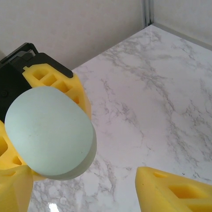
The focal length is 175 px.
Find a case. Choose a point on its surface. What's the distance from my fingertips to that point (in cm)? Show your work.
Where the fingertips would meet: pixel (84, 173), depth ≈ 9.3 cm
Case: pixel (50, 132), depth ≈ 8.5 cm
Forward = object depth − fingertip depth = 8.5 − 9.3 = -0.8 cm
Right of the fingertips ≈ -1.6 cm
Down from the fingertips ≈ -2.3 cm
Distance = √(forward² + right² + down²) = √((-0.8)² + (-1.6)² + (-2.3)²) = 2.9 cm
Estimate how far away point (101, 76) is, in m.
0.64
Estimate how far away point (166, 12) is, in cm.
68.5
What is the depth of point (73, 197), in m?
0.41
